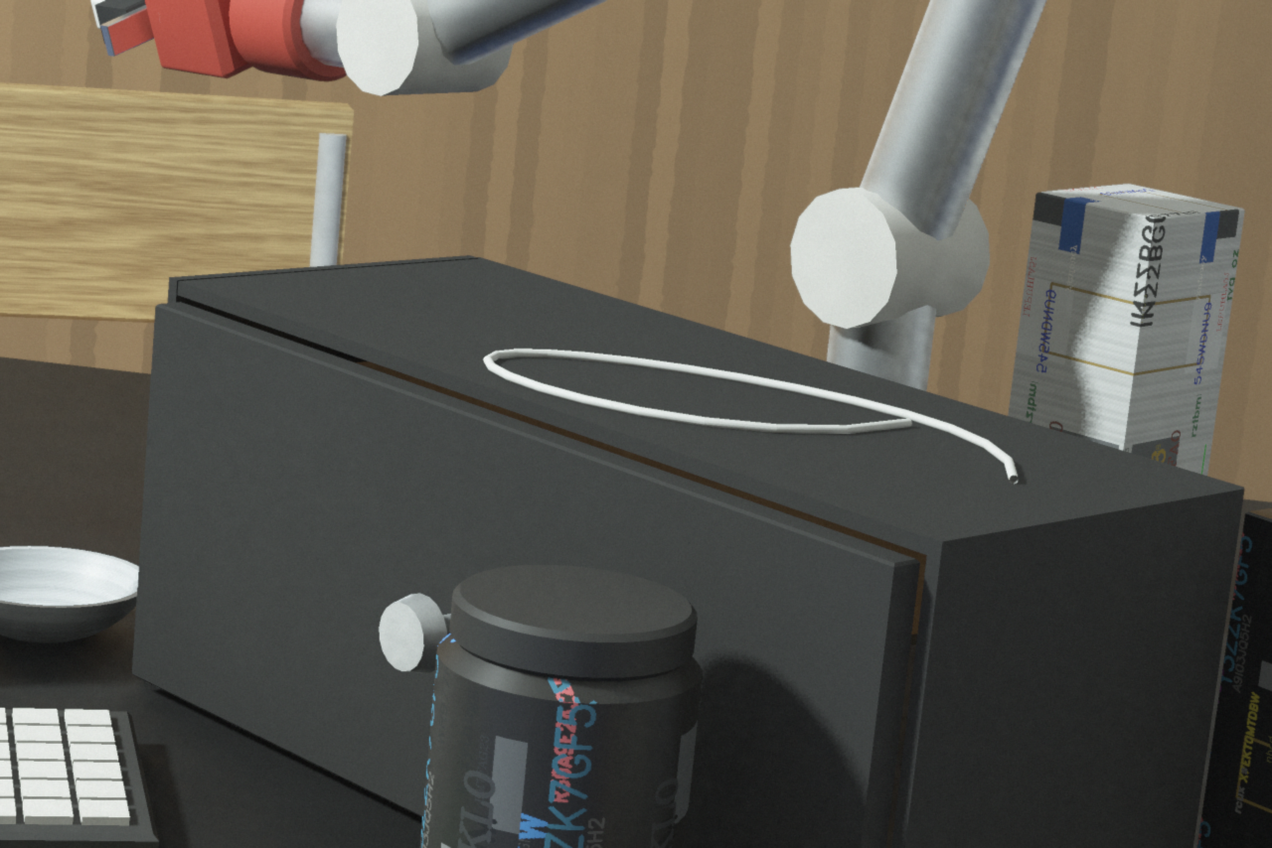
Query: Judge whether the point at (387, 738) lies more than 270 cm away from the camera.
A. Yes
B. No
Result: B
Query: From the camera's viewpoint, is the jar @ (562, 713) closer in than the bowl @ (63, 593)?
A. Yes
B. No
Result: A
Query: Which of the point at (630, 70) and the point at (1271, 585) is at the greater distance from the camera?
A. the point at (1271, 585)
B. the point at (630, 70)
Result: B
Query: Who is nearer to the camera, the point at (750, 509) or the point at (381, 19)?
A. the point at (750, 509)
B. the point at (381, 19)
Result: A
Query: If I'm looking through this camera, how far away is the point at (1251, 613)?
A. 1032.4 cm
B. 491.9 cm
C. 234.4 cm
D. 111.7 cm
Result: D
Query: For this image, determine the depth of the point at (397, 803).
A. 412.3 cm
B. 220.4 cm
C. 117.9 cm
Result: C
